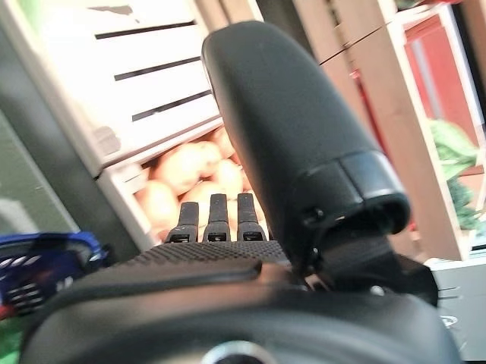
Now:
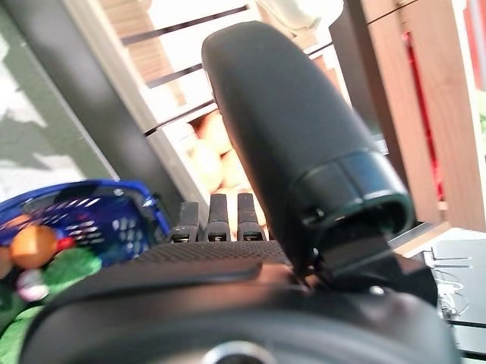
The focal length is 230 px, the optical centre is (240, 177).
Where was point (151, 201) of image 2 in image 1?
[100, 254]
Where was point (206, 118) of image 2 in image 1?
[160, 159]
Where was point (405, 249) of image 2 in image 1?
hidden
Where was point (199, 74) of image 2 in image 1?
[159, 116]
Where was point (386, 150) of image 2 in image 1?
hidden
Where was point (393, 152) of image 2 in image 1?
hidden
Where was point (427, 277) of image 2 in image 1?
on the gripper
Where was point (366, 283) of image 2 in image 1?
on the gripper
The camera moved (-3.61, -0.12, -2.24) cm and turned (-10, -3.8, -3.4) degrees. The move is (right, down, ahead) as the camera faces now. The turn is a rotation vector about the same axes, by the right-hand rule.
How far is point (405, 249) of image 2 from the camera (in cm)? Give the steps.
Same point in image 1: hidden, so can't triangulate
Estimated depth ≈ 49.4 cm
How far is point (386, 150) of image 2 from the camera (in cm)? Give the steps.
Same point in image 1: hidden, so can't triangulate
Estimated depth ≈ 48.9 cm
